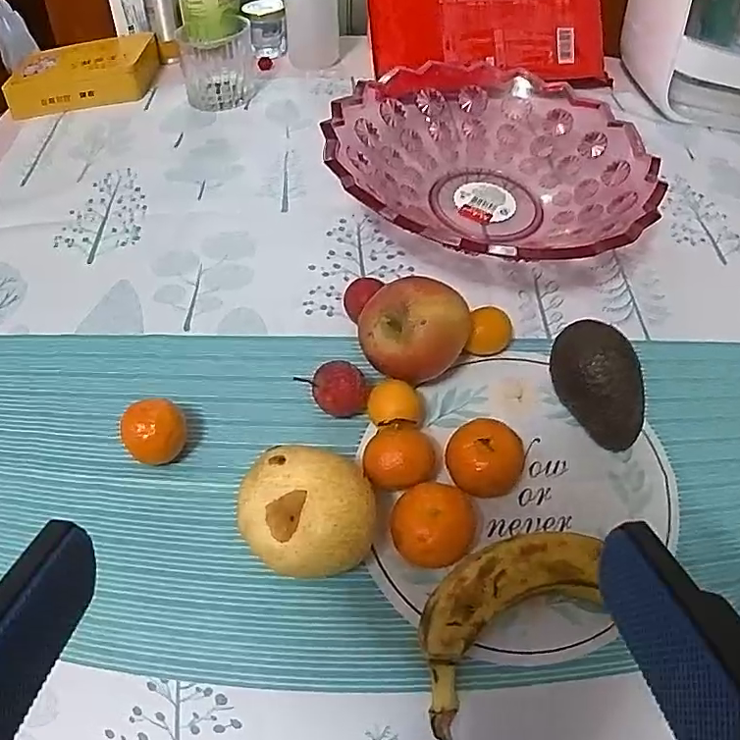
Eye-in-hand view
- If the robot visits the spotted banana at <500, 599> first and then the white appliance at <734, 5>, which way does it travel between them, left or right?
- Right.
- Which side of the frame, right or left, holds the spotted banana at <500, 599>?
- Right.
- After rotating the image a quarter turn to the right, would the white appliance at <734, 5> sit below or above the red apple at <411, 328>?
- Below.
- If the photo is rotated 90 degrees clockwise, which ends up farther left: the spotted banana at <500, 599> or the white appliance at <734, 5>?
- The spotted banana.
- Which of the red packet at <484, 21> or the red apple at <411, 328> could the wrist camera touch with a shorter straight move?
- The red apple.
